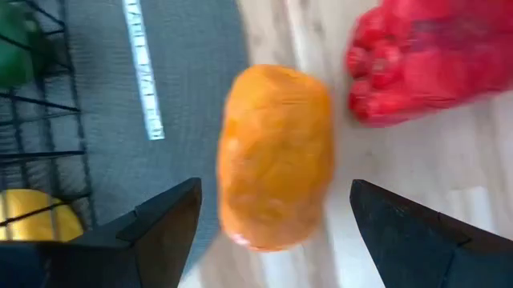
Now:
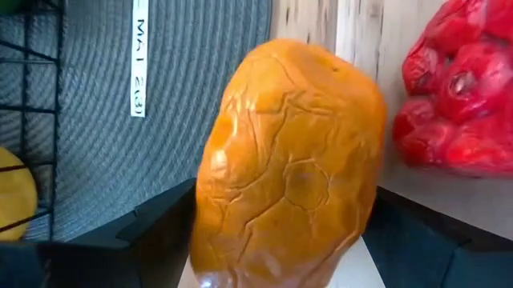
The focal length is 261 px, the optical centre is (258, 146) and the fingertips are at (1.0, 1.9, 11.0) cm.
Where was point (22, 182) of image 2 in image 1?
[66, 216]
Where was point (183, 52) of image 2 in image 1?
[184, 82]
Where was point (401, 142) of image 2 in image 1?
[354, 110]
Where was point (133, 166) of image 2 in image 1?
[161, 179]
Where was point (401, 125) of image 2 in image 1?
[352, 99]
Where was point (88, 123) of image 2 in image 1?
[114, 155]
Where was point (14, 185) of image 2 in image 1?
[59, 220]
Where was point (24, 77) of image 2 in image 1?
[46, 130]
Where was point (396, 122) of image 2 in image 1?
[349, 97]
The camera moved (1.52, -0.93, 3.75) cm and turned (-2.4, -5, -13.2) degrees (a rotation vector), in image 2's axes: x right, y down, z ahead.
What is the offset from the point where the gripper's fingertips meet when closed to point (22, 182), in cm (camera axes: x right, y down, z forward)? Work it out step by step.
In image 1: (66, 216)
Lens distortion: small
Without the rotation = (66, 216) rotated by (2.4, 5, 13.2) degrees = (91, 161)
Disparity in x = 91 − 22 = 69 px
Pixels from centre = 91 − 258 = -167 px
Depth = (focal length × move right − pixels from centre × move ahead) ÷ disparity = (261 × 1.52 − (-167) × 3.75) ÷ 69 = (396.72 − (-626.25)) ÷ 69 = 1022.97 ÷ 69 = 14.8 cm
Right of the camera ≈ -13.6 cm
Down from the camera ≈ 2.0 cm
From the fingertips = (right, down, depth) − fingertips = (-13.6, 2.0, 14.8) − (1.0, 1.9, 11.0) = (-14.6, 0.1, 3.8) cm
Between the fingers? no
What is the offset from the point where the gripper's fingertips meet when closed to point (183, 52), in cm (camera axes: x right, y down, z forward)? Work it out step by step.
In image 1: (184, 82)
Lens distortion: small
Without the rotation = (184, 82) rotated by (2.4, 5, 13.2) degrees = (225, 59)
Disparity in x = 225 − 183 = 42 px
Pixels from centre = 225 − 258 = -33 px
Depth = (focal length × move right − pixels from centre × move ahead) ÷ disparity = (261 × 1.52 − (-33) × 3.75) ÷ 42 = (396.72 − (-123.75)) ÷ 42 = 520.47 ÷ 42 = 12.4 cm
Right of the camera = (x − centre x) × depth ÷ focal length = (183 − 258) × 12.4 ÷ 261 = -3.6 cm
Down from the camera = (y − centre y) × depth ÷ focal length = (52 − 146) × 12.4 ÷ 261 = -4.5 cm
From the fingertips = (right, down, depth) − fingertips = (-3.6, -4.5, 12.4) − (1.0, 1.9, 11.0) = (-4.6, -6.4, 1.4) cm
Between the fingers? no
